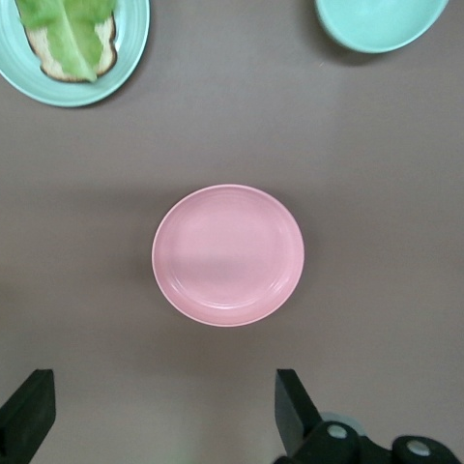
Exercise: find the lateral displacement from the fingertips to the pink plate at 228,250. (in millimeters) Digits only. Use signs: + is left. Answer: -63
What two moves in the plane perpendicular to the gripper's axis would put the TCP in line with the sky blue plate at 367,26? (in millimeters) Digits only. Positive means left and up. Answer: [-209, 274]
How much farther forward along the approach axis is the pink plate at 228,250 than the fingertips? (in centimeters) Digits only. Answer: 35.0
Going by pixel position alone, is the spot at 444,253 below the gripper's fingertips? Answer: no
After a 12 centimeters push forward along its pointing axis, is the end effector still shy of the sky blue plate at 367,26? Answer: yes
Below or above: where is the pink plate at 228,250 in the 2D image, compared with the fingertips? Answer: above
